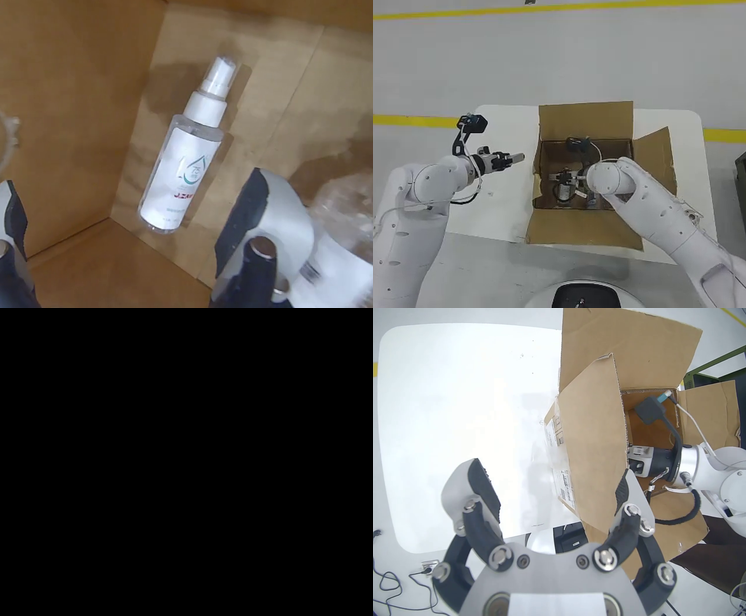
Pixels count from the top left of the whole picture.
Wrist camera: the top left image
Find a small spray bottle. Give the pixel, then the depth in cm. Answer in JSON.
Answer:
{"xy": [187, 160], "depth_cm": 16.6}

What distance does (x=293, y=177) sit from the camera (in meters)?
0.18

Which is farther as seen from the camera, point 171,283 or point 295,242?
point 171,283

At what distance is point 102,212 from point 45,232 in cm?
7.0

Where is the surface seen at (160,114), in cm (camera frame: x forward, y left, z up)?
(20.8, 2.4, 3.4)

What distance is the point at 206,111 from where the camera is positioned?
160mm

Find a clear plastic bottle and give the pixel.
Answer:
[368,238]

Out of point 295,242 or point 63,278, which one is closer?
point 295,242

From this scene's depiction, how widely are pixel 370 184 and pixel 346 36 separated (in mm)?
87

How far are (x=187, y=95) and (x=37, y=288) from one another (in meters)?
0.19

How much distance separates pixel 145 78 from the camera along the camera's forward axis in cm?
20.7

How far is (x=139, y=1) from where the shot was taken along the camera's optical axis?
164 millimetres

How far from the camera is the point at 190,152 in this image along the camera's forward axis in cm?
16.4

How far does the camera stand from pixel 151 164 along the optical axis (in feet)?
0.72

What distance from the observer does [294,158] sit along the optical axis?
17.4cm

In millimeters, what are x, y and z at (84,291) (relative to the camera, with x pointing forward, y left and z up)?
(168, 80, -109)

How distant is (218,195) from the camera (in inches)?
7.82

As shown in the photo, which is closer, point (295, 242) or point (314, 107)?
point (295, 242)

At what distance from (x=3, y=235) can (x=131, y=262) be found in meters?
0.16
